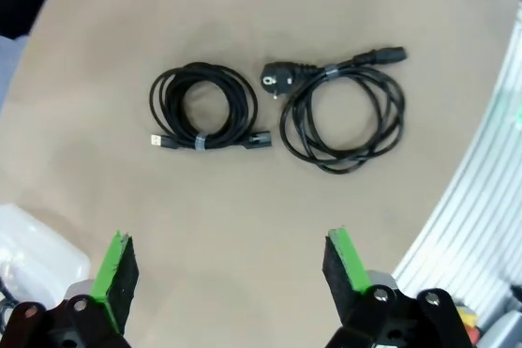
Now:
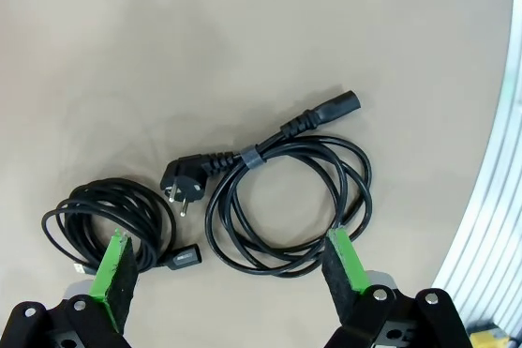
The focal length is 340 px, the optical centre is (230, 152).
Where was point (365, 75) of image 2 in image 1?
[411, 42]
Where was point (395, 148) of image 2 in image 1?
[422, 96]
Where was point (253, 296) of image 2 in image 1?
[301, 189]
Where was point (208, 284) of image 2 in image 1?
[267, 171]
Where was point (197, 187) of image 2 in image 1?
[289, 80]
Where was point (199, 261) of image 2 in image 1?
[270, 145]
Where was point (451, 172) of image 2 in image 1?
[457, 125]
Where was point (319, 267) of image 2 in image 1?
[356, 173]
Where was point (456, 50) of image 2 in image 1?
[472, 44]
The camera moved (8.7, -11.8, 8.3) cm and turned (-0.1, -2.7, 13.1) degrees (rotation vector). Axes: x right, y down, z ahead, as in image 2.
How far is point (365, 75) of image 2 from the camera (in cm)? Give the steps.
In image 1: (411, 42)
Lens distortion: too large to triangulate
Estimated depth ≈ 26.2 cm
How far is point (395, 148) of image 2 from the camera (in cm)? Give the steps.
In image 1: (422, 96)
Lens distortion: too large to triangulate
Estimated depth ≈ 26.7 cm
